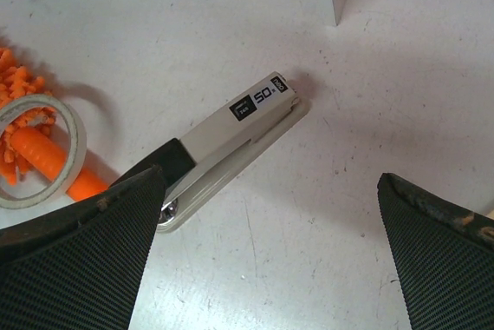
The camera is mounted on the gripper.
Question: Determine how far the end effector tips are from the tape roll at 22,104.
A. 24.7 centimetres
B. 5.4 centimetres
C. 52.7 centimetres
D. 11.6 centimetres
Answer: A.

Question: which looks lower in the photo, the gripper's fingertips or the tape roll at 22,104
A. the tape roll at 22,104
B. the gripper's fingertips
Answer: B.

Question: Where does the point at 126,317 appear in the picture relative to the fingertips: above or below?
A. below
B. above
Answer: A.

